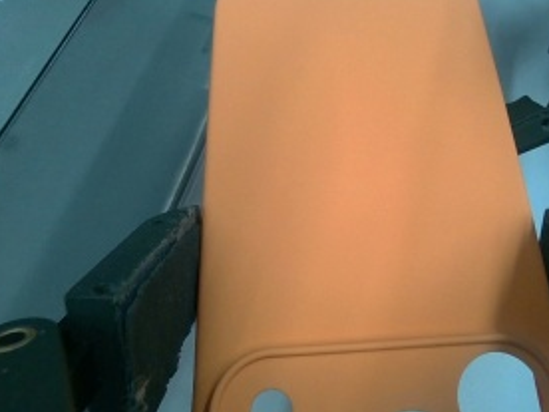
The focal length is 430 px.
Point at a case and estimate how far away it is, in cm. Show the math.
Location: (359, 166)
Opposite edges: (203, 205), (528, 205)
Size in pixels = 528 − 203 = 325 px
Actual size ≈ 6.7 cm
Distance = focal length × actual size / size in pixels = 430 × 6.7 / 325 = 8.9 cm
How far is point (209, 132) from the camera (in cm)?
9.4
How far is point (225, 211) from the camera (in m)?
0.09
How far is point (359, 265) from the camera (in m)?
0.08
